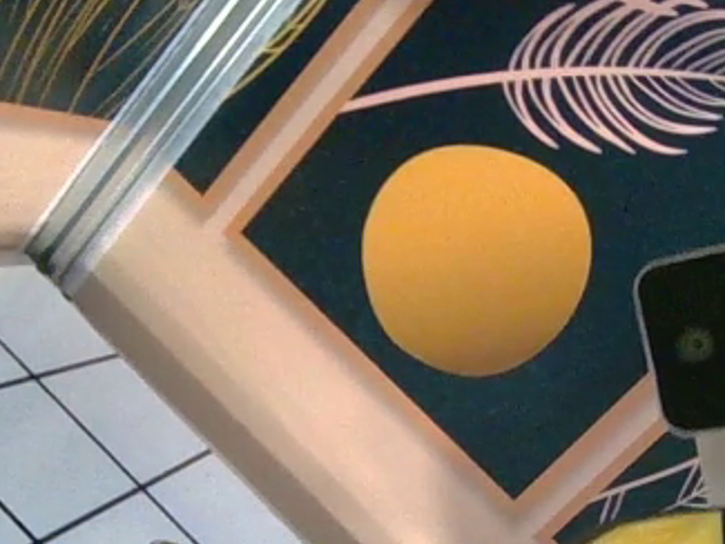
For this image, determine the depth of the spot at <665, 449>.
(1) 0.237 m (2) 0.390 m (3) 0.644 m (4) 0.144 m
(3) 0.644 m
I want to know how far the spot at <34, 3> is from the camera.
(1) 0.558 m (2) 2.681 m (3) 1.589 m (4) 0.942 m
(1) 0.558 m
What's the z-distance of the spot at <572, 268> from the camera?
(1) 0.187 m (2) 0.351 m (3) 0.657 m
(3) 0.657 m
